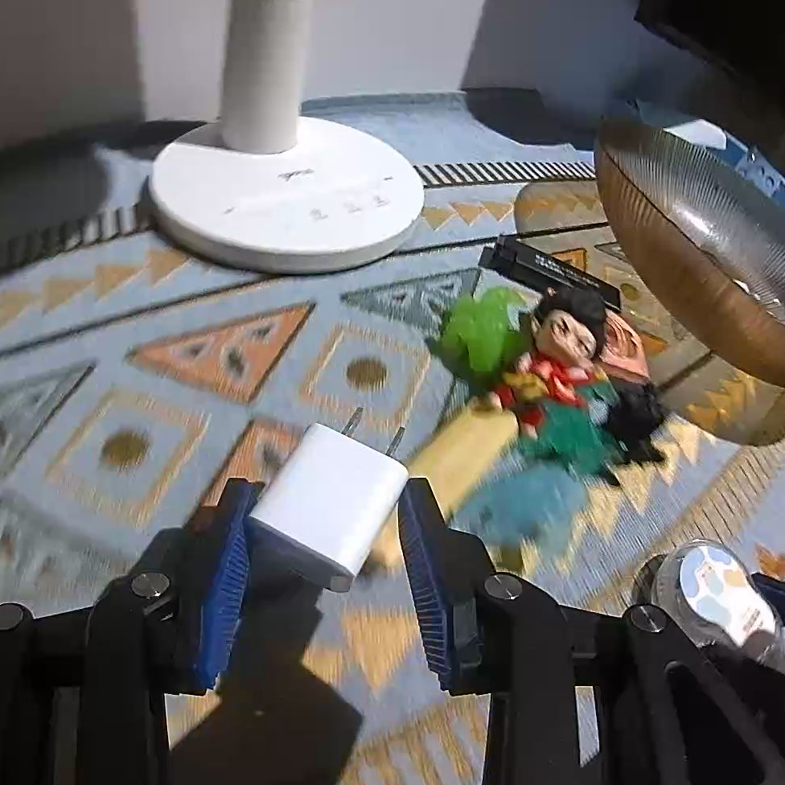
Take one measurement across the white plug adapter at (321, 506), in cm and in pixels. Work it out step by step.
Actual size ≈ 2.6 cm
Edges: (273, 480), (377, 537)
Size in the image = √((377 - 273)² + (537 - 480)²) = 119 px
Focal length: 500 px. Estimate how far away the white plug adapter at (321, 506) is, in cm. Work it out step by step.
Depth = focal length · actual size / size in the image = 500 · 2.6 / 119 = 10.9 cm
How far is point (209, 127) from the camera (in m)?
0.29
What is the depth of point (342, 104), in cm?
34.8
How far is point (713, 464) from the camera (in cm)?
19.3
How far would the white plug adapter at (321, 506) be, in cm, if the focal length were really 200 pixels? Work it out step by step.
Depth = focal length · actual size / size in the image = 200 · 2.6 / 119 = 4.4 cm
